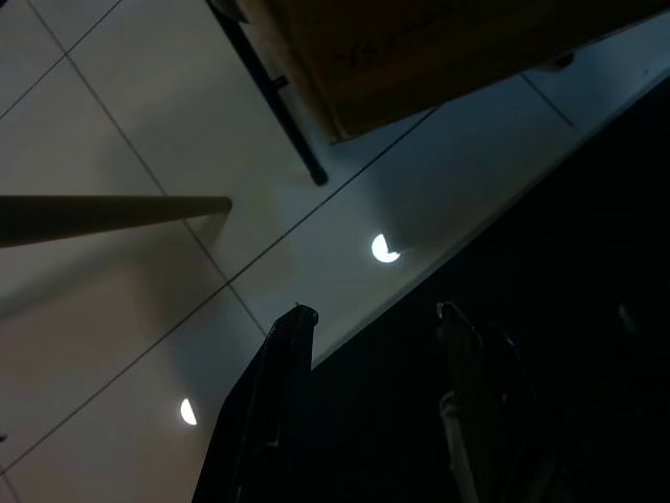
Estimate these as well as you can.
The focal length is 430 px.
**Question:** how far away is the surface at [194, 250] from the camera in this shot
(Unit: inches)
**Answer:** roughly 30.3 in

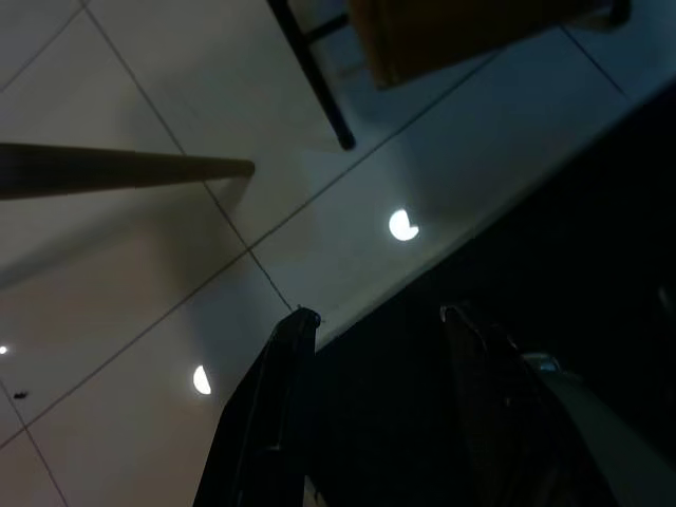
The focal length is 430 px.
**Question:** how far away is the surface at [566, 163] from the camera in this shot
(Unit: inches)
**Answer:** roughly 25.1 in

